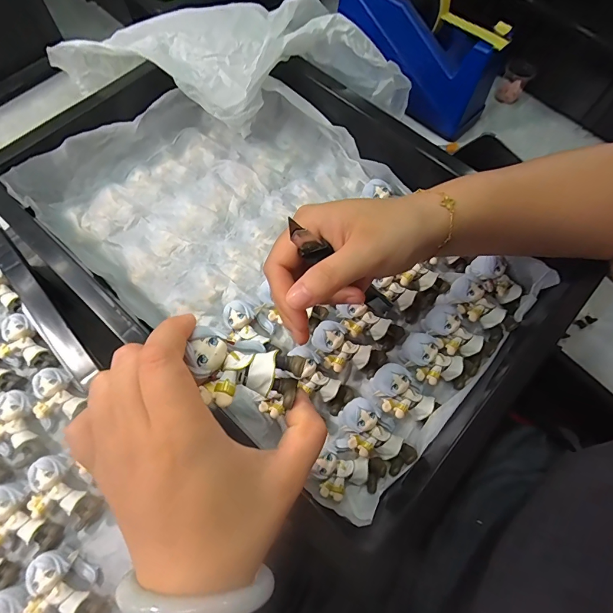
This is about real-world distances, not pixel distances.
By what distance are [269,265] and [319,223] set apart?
36 millimetres

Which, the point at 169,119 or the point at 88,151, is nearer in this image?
the point at 88,151

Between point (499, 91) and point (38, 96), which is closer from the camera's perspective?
point (38, 96)

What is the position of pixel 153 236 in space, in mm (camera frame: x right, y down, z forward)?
(-152, -68, 359)

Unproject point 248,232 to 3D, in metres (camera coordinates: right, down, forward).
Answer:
(-0.059, -0.073, 0.367)

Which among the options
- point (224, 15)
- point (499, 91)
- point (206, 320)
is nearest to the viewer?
point (206, 320)

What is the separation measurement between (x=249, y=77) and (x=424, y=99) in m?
0.231

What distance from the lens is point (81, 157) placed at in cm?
35.4

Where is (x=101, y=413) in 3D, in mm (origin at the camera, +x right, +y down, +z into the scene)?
(-86, 45, 148)

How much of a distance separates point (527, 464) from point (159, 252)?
463mm

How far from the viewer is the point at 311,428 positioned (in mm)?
167

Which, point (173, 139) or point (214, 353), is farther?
point (173, 139)

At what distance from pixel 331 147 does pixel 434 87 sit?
149 mm

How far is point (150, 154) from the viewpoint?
39.6 centimetres

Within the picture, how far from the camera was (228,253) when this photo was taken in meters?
0.352

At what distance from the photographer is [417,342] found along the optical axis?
0.298 metres

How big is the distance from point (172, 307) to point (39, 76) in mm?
361

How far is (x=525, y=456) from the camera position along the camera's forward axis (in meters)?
0.423

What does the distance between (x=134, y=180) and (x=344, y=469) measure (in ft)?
1.146

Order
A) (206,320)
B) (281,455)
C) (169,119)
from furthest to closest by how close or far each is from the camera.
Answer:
(169,119) → (206,320) → (281,455)

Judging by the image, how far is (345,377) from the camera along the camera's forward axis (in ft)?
1.035

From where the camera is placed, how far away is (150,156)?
15.58 inches

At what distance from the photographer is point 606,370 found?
54.8 centimetres
